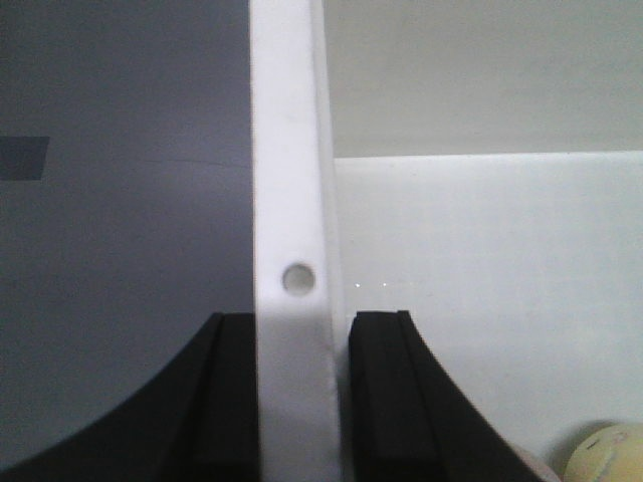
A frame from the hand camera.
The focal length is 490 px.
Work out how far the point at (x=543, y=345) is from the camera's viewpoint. I'd say 0.492 meters.
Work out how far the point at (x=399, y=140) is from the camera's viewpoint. I'd say 0.607 meters.
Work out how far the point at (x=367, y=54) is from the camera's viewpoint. I'd say 0.248 meters.
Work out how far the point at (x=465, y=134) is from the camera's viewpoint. I'd say 0.582 meters.
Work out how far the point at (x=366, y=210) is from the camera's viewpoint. I'd say 0.690 meters.
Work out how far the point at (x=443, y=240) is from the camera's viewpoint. I'd say 0.610 meters.
